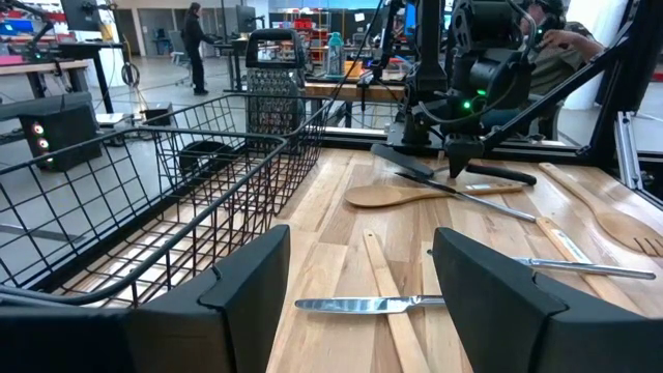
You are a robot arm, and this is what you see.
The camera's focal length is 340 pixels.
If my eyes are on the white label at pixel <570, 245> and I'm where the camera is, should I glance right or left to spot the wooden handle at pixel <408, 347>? Left.
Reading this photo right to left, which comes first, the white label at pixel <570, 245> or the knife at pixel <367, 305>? The white label.
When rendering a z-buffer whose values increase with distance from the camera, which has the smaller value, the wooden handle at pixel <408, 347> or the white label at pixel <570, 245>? The wooden handle.
